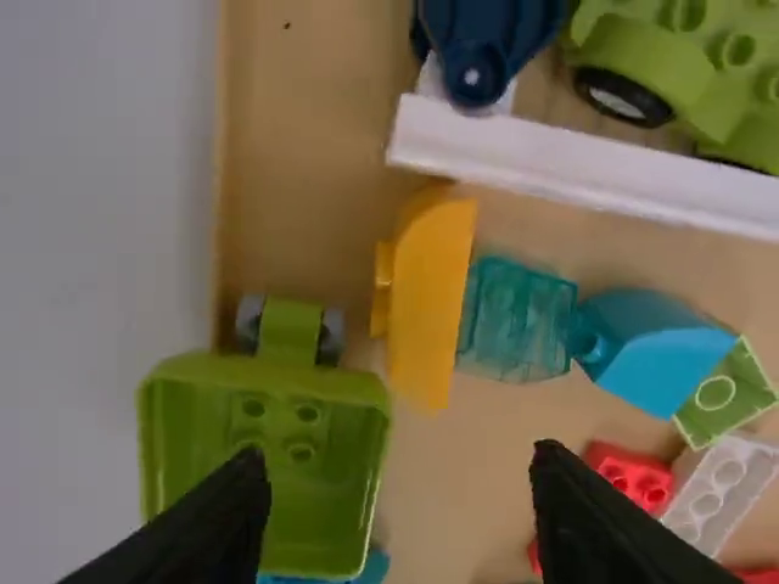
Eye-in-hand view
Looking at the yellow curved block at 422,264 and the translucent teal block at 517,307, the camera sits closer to the yellow curved block.
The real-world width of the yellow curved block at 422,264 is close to 0.025 m.
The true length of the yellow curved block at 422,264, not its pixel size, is 0.060 m.
